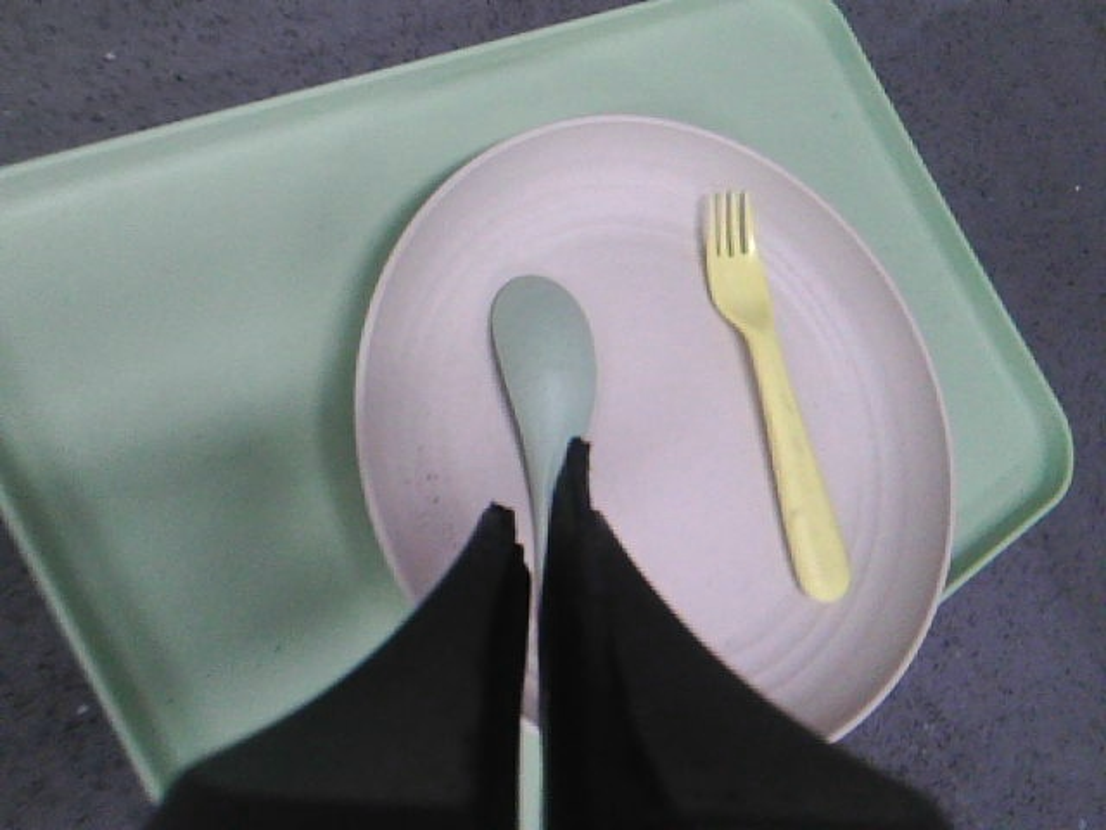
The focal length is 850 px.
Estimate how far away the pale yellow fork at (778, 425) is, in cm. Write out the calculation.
Real size ≈ 15.7 cm
Opposite edges: (715, 194), (827, 601)
Size in pixels = √((827 - 715)² + (601 - 194)²) = 422 px
Depth = focal length × real size / size in pixels = 850 × 15.7 / 422 = 31.6 cm
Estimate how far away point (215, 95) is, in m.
0.275
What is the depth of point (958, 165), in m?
0.416
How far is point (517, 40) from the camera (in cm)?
31.7
